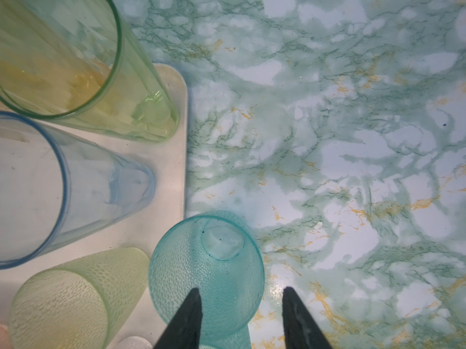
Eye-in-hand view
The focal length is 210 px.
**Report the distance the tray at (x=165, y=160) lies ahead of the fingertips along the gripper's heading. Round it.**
18 cm

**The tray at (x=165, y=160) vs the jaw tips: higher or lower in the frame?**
higher

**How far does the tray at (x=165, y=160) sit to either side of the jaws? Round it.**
9 cm left

